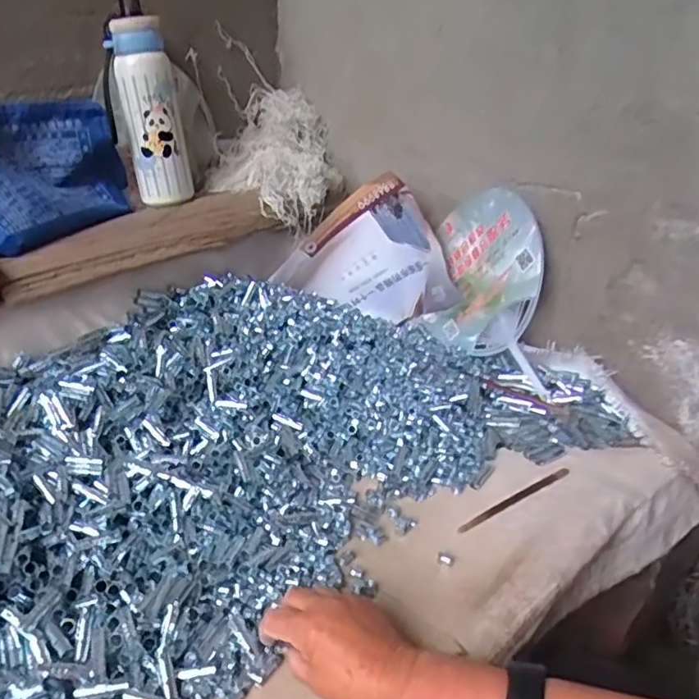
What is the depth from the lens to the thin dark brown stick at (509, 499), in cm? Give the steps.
Edge pixels: (457, 531), (568, 469)
Real size across the view ≈ 13.3 cm
Size in the image = √((568 − 457)² + (531 − 469)²) = 127 px
Focal length ≈ 590 px
Distance from the camera = focal length × real size ÷ size in the image = 590 × 13.3 ÷ 127 = 61.8 cm
